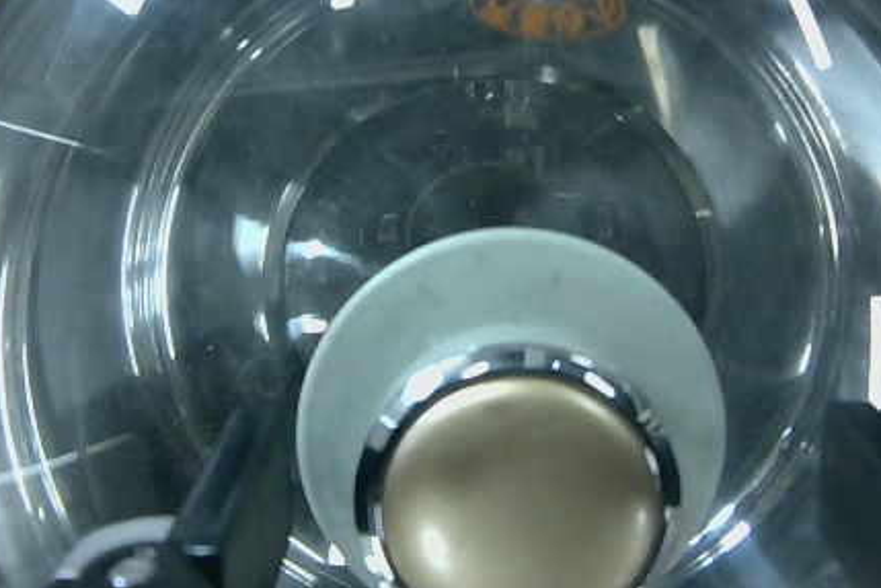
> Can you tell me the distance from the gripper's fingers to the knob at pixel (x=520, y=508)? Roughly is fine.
Distance is 0.03 metres.
